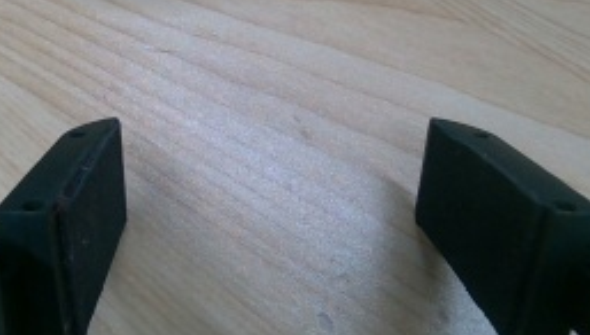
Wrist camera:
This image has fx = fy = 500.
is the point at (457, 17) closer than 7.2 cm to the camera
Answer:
no
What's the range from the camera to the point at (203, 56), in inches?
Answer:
The point at (203, 56) sits about 4.8 in away.
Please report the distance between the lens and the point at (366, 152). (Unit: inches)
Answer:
Looks like 4.6 in.
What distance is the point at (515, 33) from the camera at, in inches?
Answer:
I'd estimate 5.4 in.
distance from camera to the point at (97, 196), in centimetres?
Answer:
About 7.5 cm from the camera.
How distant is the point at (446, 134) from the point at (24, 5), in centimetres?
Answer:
11.1 cm
